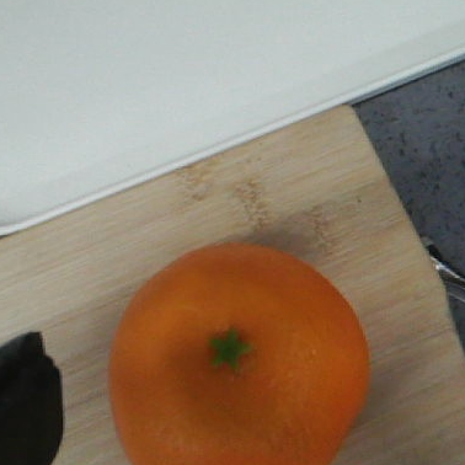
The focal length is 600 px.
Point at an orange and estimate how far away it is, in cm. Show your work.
Pixel: (238, 372)
Edge pixels: (110, 376), (368, 376)
Apparent size = 368 - 110 = 258 px
True size ≈ 7.2 cm
Depth = focal length · true size / apparent size = 600 · 7.2 / 258 = 16.7 cm
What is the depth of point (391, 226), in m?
0.222
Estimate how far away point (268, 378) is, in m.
0.154
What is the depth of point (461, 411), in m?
0.205
